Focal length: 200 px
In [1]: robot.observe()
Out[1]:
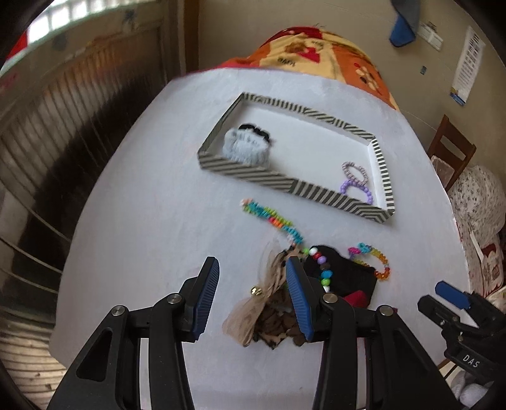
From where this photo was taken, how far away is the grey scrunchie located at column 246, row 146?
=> 275mm or so.
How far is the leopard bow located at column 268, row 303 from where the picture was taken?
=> Its depth is about 189mm.
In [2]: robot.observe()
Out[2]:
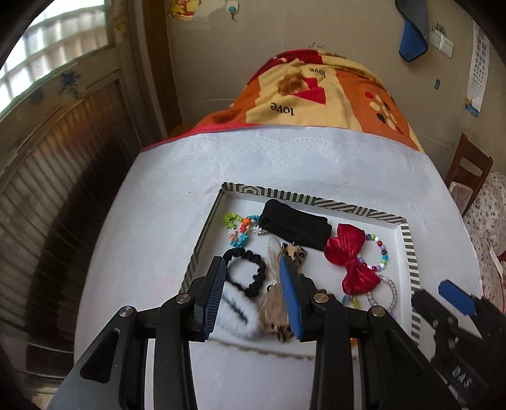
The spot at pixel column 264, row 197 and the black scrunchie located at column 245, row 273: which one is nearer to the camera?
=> The black scrunchie located at column 245, row 273 is in front.
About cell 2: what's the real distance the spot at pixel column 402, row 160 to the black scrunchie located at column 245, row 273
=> Estimated: 426mm.
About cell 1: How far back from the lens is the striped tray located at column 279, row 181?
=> Looks like 277mm.
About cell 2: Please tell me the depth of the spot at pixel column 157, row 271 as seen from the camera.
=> Maybe 249mm.
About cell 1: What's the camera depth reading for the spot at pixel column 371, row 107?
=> 437mm.
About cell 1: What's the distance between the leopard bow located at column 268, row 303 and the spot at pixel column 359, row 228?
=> Roughly 192mm.
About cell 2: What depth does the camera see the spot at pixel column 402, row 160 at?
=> Roughly 348mm.
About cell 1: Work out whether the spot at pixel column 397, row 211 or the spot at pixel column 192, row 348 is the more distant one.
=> The spot at pixel column 397, row 211 sits farther back.
